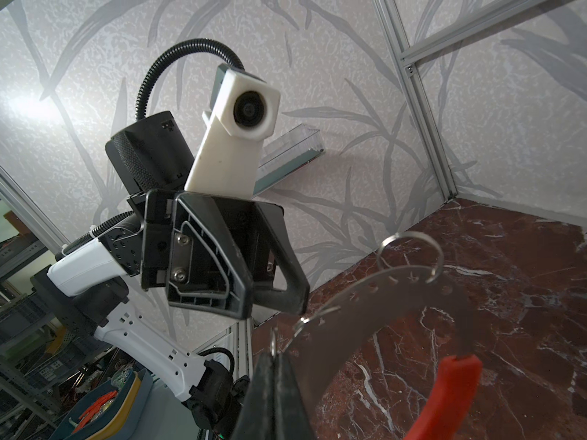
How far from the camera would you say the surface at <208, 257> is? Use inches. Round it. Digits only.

6

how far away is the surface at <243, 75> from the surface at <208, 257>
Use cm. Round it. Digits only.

10

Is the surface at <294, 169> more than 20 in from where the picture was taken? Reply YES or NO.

YES.

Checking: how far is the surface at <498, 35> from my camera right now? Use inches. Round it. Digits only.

19

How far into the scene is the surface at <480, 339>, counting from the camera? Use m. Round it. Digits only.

0.43

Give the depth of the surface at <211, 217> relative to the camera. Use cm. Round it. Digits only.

13

